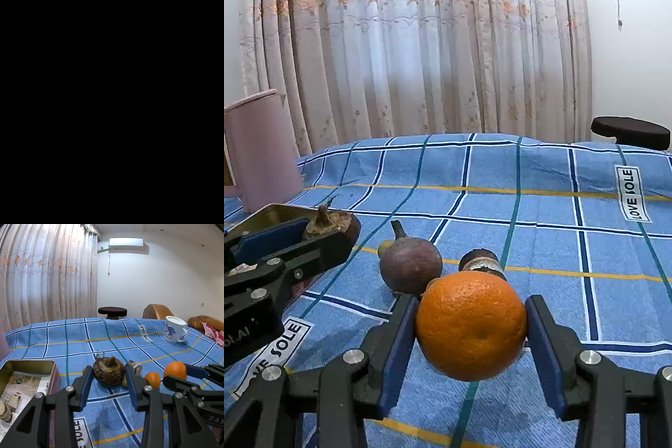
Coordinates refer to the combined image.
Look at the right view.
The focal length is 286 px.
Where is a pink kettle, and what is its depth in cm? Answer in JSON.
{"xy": [250, 153], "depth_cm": 38.6}
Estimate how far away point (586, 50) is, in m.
1.891
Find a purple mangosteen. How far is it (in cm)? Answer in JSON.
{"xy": [411, 263], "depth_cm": 21.2}
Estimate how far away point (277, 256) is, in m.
0.112
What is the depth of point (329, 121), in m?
0.990
